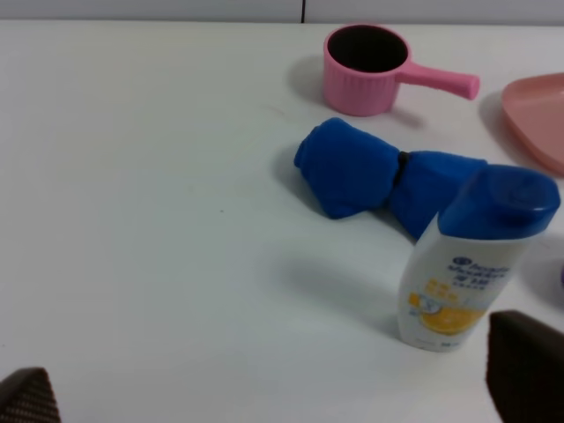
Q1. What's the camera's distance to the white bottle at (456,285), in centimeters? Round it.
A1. 32

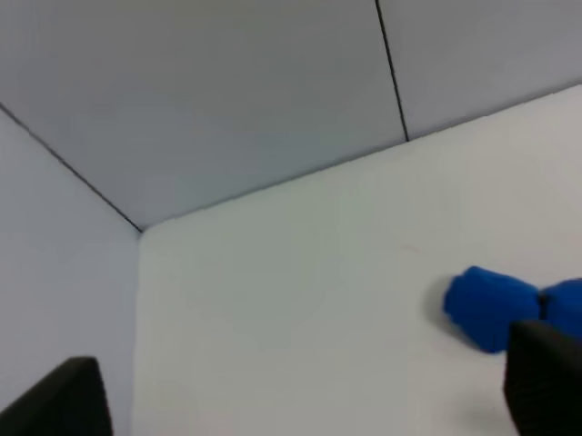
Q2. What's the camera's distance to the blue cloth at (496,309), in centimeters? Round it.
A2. 55

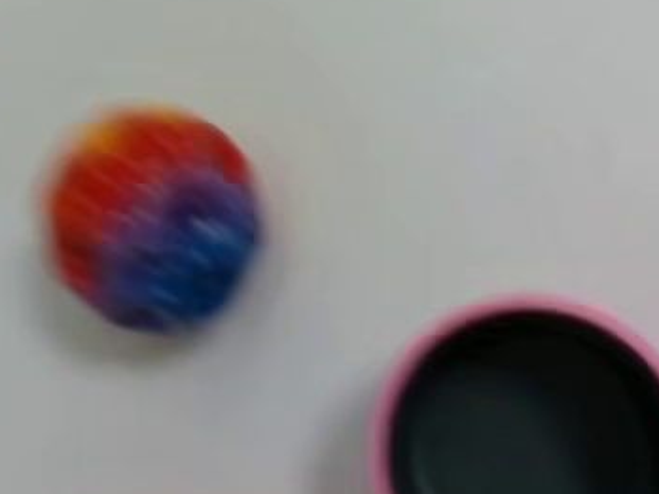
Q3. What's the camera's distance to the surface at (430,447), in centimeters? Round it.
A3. 35

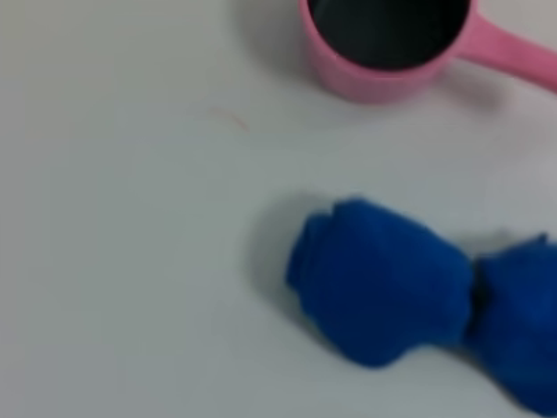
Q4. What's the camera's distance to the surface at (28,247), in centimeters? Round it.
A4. 46

